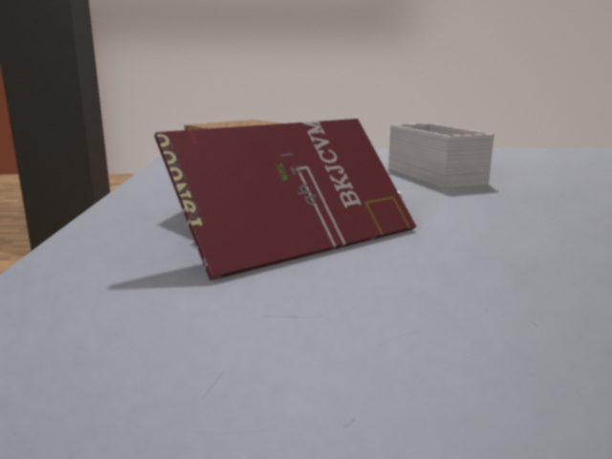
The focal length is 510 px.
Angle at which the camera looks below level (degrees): 17
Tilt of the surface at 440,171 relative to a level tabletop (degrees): 90
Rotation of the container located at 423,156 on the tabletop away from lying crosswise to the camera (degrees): 70
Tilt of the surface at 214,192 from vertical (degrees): 43
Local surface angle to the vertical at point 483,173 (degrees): 0
